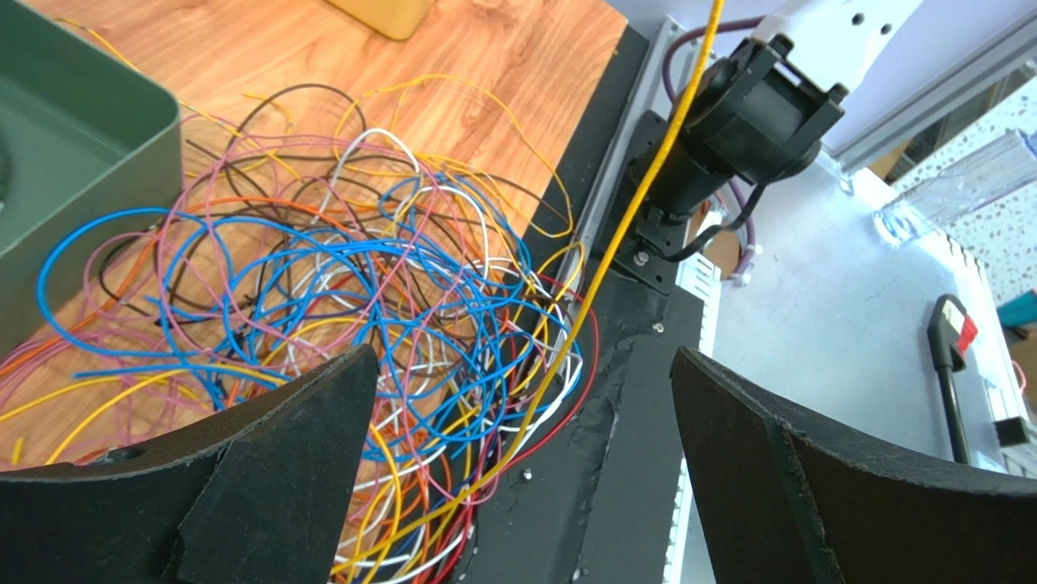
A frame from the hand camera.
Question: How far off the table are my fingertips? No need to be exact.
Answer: ~138 millimetres.

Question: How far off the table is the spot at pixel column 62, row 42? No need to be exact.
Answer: ~51 millimetres.

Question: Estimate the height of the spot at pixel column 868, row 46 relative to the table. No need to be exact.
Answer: ~186 millimetres.

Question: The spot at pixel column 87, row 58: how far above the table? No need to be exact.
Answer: ~50 millimetres.

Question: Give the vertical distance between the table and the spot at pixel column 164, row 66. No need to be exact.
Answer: ~0 millimetres.

